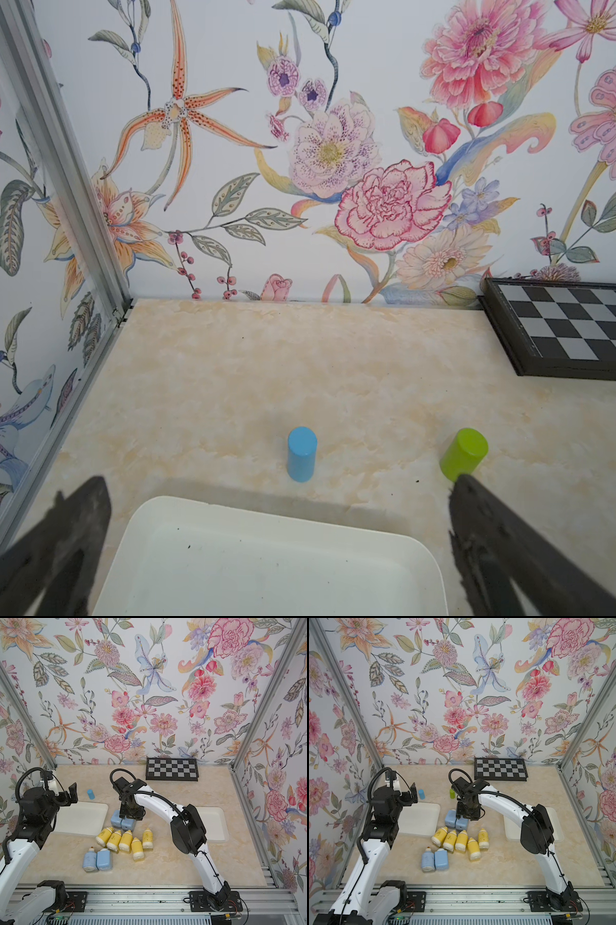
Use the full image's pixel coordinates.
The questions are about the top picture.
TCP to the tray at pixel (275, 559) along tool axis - 0.122 meters
